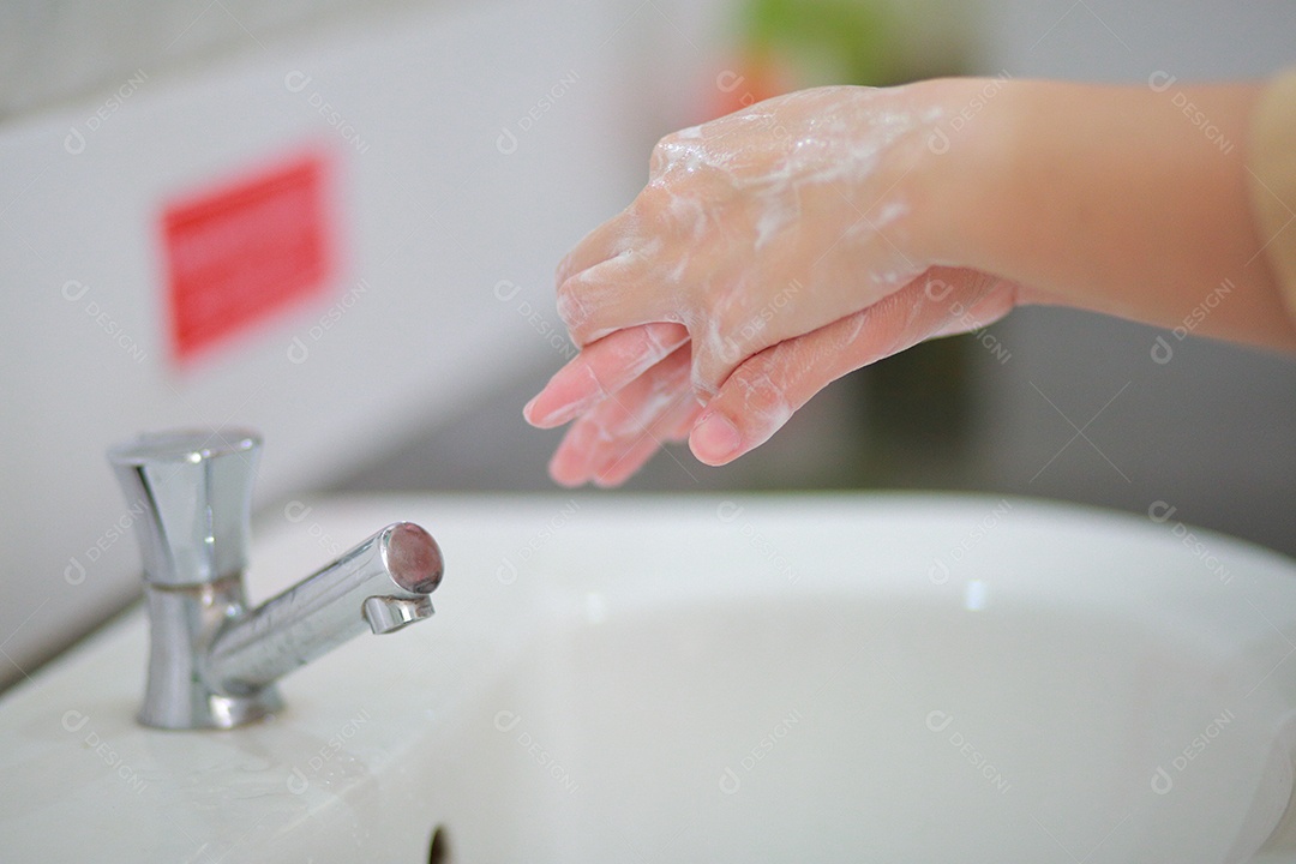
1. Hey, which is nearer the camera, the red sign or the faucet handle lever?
It's the faucet handle lever.
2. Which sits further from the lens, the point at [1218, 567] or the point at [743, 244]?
The point at [1218, 567] is the more distant one.
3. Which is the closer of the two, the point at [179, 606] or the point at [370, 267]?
The point at [179, 606] is the nearer one.
